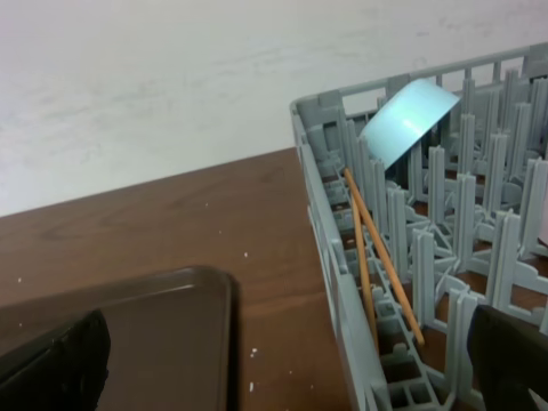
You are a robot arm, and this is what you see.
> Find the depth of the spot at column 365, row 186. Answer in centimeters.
Roughly 38.9 cm.
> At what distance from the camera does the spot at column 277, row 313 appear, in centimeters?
32.3 cm, roughly.
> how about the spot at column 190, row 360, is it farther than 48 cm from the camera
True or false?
false
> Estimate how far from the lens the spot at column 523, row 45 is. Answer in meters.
About 0.562 m.
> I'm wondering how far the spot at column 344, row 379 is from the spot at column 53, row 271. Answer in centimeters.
About 38.2 cm apart.
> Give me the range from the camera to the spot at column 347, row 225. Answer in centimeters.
About 37.9 cm from the camera.
